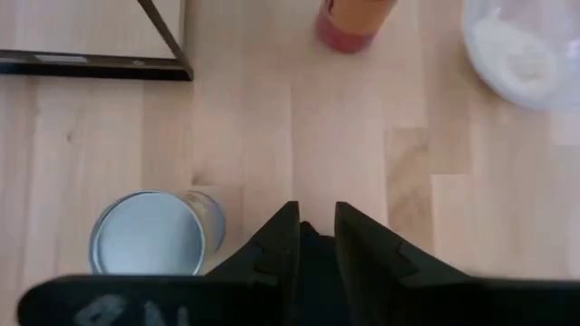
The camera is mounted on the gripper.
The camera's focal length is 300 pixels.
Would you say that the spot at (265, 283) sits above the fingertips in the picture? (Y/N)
N
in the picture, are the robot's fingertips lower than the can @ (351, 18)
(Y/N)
Y
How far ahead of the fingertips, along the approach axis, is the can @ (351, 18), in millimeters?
177 mm
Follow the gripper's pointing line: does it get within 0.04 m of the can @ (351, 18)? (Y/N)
N
